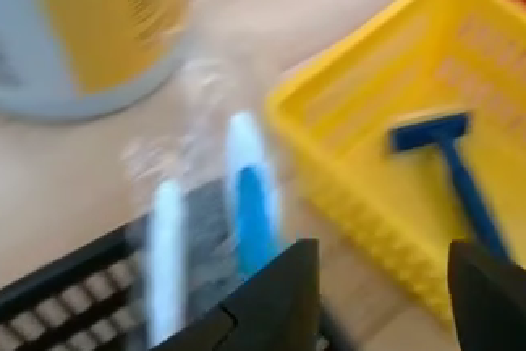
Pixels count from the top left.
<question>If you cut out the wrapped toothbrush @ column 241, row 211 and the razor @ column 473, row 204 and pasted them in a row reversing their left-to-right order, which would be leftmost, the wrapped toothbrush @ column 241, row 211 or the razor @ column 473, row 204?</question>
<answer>the razor</answer>
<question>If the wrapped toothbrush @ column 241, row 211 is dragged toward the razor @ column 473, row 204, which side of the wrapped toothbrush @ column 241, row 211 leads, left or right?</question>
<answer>right</answer>
